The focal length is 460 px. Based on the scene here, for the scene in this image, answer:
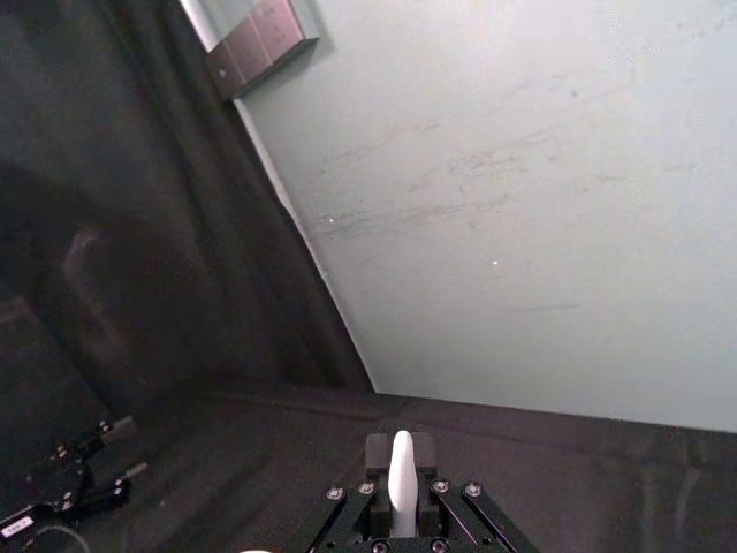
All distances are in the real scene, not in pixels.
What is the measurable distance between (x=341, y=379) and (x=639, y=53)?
0.81 meters

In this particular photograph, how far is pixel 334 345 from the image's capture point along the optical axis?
1.02 m

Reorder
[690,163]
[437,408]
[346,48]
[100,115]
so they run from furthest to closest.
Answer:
[100,115], [346,48], [690,163], [437,408]

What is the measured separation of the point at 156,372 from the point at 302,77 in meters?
0.64

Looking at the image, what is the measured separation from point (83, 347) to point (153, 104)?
0.48m

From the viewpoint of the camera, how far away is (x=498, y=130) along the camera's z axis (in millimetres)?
644

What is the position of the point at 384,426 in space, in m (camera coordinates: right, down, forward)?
(0.018, 0.167, 0.504)

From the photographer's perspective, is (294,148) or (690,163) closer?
(690,163)

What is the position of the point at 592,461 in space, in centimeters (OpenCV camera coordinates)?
(17.8, 14.6, 35.7)

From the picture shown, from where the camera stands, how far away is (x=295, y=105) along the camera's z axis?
0.84 meters

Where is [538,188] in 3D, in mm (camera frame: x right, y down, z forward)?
(245, -128, 649)

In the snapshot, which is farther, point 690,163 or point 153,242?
point 153,242

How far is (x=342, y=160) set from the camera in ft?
2.75

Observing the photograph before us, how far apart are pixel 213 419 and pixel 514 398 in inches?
21.19

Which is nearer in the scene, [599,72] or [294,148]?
[599,72]

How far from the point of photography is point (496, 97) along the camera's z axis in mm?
625

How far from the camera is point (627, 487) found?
327 mm

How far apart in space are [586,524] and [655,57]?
1.609 ft

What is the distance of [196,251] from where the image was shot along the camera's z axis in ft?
3.04

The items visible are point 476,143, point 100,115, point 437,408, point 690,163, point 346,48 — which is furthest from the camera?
point 100,115

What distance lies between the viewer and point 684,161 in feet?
1.75

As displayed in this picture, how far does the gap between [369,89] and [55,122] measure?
1.835ft

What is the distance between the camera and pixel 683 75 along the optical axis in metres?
0.50
